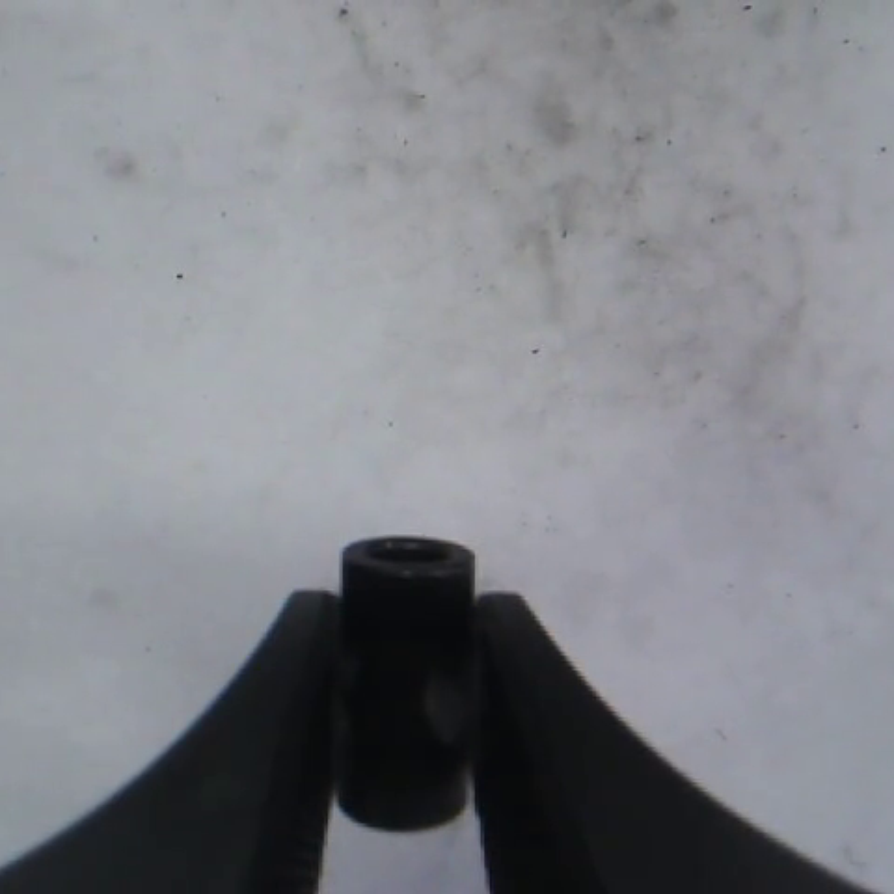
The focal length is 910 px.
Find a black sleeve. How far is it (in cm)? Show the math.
Location: (406, 678)
Edges: (407, 537), (407, 831)
Span in the image = 831 - 537 = 294 px
Real span ≈ 3.5 cm
Distance from the camera = focal length · real span / span in the image = 910 · 3.5 / 294 = 10.8 cm
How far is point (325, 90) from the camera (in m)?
0.274
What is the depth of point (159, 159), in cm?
26.2
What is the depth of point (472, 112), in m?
0.285
